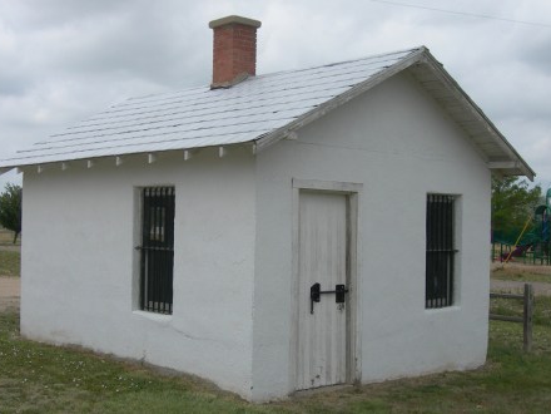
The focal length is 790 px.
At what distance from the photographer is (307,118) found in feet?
28.3

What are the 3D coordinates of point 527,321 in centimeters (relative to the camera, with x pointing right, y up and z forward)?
(407, -185, 1296)

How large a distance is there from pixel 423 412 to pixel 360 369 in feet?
3.95

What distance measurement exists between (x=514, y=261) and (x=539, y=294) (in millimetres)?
23002

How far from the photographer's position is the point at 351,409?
338 inches

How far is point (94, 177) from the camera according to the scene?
36.6ft

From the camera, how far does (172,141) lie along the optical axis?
959 centimetres

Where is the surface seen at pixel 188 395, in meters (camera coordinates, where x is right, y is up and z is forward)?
(-0.94, -2.03, 8.47)

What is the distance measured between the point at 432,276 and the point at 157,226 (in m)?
3.98

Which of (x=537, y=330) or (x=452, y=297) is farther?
(x=537, y=330)

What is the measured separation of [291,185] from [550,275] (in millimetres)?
27330

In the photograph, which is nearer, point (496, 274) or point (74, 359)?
point (74, 359)

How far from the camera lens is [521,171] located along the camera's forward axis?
11827 millimetres

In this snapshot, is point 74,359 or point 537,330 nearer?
point 74,359

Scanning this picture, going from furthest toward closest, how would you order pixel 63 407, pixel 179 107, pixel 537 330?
pixel 537 330, pixel 179 107, pixel 63 407

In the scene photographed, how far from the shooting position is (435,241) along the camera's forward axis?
11.3 m

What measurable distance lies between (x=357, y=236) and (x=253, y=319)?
6.44 feet

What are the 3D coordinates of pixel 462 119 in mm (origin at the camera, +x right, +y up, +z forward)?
(2630, 1225, 11240)

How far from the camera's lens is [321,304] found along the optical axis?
9.48 meters

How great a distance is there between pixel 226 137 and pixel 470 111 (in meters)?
3.91

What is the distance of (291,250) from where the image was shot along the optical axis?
8940 millimetres

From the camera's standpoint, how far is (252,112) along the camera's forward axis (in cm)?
952

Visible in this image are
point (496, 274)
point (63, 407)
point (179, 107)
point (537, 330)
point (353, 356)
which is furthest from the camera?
point (496, 274)
